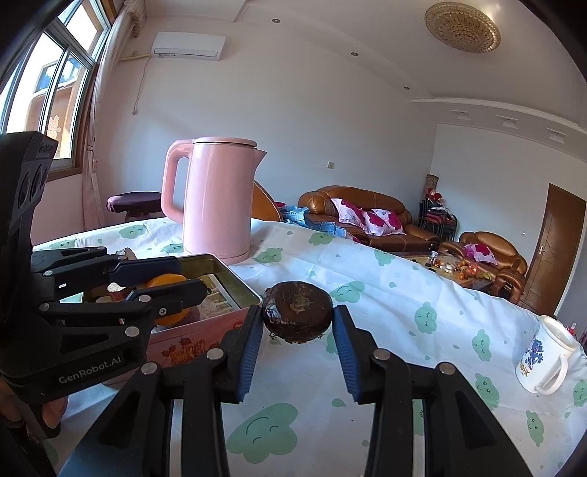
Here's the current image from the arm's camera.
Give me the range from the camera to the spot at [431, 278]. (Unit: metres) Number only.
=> 0.36
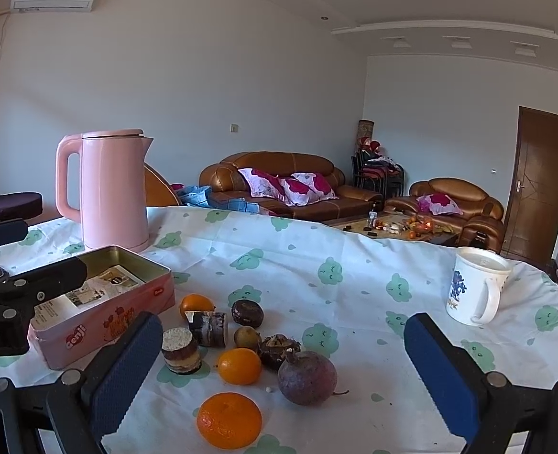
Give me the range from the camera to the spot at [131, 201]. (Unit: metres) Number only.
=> 0.48
